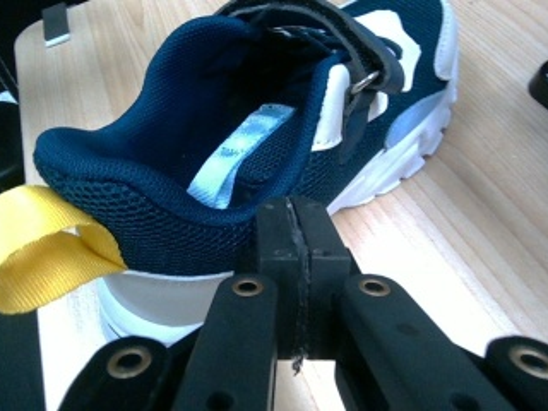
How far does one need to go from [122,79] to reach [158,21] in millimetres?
64

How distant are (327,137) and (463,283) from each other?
3.53 inches

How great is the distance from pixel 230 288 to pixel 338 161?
0.084 m

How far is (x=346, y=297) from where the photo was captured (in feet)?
0.225

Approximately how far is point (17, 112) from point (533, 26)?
0.361 meters

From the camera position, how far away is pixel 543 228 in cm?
17.0

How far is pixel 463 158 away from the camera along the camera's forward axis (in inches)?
7.56

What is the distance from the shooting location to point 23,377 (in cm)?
22.8

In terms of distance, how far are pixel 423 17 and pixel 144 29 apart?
0.205 metres

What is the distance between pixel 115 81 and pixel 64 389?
195mm

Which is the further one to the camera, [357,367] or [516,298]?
[516,298]

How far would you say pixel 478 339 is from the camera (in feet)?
0.496

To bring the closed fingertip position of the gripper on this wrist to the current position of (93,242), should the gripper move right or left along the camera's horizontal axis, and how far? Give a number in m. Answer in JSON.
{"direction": "left", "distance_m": 0.063}

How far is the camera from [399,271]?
0.551 ft

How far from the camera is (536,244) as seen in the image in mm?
167

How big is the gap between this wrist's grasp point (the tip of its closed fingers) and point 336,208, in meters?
0.066

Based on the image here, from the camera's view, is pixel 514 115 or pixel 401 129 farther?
pixel 514 115

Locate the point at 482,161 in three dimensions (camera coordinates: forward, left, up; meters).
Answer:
(0.190, -0.103, 0.022)

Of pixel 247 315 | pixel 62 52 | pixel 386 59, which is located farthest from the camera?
pixel 62 52

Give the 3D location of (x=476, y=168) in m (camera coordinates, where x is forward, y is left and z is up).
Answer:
(0.188, -0.100, 0.018)

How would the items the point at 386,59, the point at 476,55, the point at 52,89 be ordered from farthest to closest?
the point at 52,89 > the point at 476,55 > the point at 386,59

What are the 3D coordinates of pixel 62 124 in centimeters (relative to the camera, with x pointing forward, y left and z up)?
(24.1, 14.2, 5.5)

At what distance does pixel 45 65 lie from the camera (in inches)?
10.81

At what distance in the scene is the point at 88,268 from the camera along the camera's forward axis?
0.121 meters

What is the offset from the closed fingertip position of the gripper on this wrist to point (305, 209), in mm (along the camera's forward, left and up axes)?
(-17, -5, 5)

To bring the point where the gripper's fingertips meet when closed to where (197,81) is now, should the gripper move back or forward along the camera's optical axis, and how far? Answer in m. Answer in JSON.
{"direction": "forward", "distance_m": 0.038}

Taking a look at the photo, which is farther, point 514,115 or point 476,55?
point 476,55
